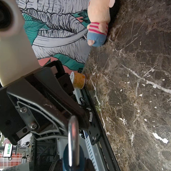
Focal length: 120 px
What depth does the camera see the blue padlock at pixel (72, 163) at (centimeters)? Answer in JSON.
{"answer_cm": 6.6}
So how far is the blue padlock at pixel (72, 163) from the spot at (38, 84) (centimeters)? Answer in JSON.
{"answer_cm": 8.3}
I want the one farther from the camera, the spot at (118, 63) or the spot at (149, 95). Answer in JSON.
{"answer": "spot at (118, 63)"}
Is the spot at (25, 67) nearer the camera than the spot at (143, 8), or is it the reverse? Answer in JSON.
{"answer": "spot at (25, 67)"}
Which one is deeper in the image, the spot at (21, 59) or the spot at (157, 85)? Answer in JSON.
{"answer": "spot at (157, 85)"}
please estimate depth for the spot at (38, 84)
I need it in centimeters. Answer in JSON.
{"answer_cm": 12.4}
